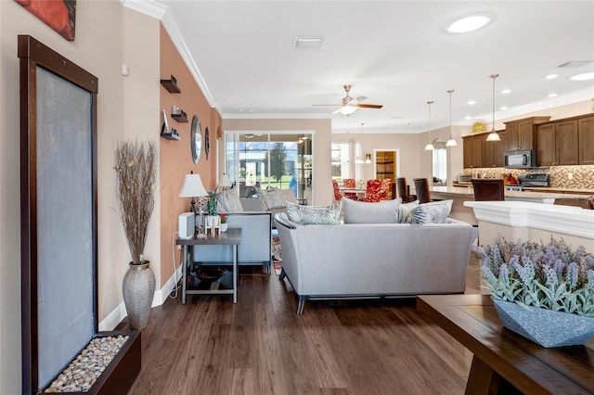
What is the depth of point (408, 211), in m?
3.289
